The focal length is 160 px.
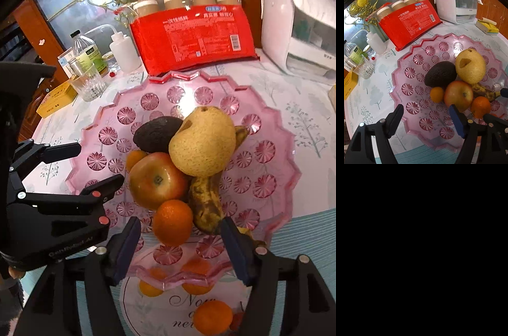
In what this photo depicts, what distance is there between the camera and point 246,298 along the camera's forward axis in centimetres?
12.7

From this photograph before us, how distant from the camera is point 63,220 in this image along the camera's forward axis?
8.2cm

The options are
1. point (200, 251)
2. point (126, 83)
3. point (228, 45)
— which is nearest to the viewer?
point (200, 251)

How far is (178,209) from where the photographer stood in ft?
0.448

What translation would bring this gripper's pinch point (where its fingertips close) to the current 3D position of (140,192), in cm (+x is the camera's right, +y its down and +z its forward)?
(-3.9, -1.9, 3.6)

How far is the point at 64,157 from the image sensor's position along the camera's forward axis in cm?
16.1

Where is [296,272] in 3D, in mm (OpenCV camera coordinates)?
(66, 53, 47)

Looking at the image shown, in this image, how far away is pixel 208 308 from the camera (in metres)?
0.116

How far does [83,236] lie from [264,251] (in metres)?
0.111

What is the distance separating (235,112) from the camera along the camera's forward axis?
0.195m

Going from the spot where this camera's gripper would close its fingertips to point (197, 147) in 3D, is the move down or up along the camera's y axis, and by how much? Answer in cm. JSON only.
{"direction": "up", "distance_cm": 6.2}

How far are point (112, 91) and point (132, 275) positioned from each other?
0.399 m

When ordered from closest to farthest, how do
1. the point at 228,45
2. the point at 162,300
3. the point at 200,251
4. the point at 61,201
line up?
1. the point at 61,201
2. the point at 200,251
3. the point at 162,300
4. the point at 228,45

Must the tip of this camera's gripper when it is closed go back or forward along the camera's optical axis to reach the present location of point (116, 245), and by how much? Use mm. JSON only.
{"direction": "back", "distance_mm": 44}

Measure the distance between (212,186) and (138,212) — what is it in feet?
0.310

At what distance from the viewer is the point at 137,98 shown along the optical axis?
23.5cm

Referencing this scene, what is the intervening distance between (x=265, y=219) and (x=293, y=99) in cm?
28.6

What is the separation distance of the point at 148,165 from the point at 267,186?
127mm

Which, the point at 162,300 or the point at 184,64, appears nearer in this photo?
the point at 162,300

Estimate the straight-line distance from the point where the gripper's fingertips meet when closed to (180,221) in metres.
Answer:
0.006

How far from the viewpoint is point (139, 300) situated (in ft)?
0.512

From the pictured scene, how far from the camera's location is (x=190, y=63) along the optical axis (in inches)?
11.55

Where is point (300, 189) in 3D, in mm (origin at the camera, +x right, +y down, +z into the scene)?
(187, 28, 165)

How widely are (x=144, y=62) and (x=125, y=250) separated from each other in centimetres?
35.8

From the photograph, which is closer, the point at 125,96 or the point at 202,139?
the point at 202,139

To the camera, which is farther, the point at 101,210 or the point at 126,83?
the point at 126,83

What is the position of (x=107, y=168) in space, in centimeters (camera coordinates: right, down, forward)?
(-8.6, 0.0, 21.5)
